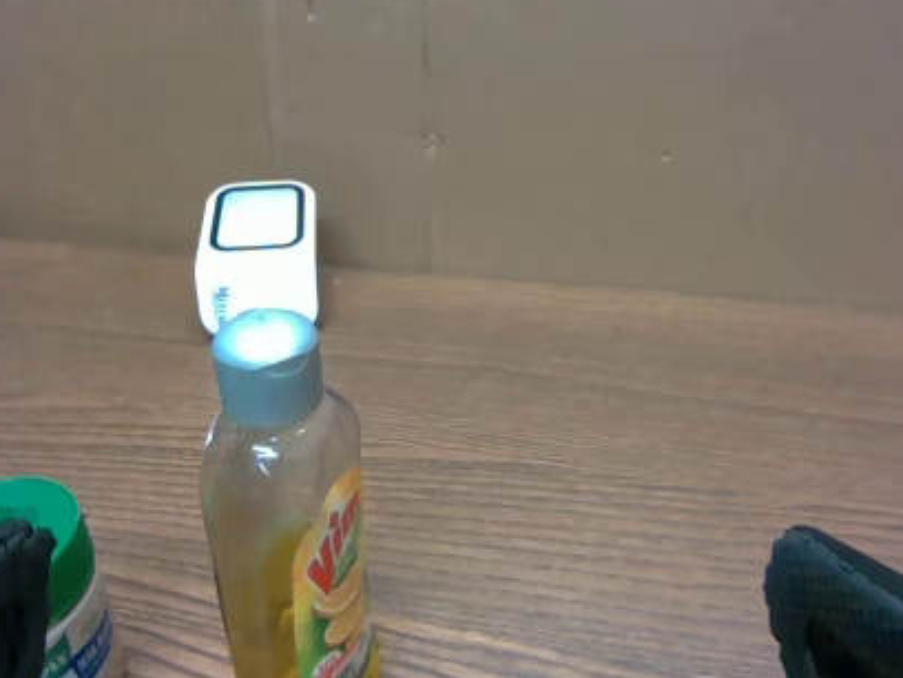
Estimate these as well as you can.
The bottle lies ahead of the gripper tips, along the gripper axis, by 0.098 meters.
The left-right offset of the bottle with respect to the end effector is 0.043 meters to the left.
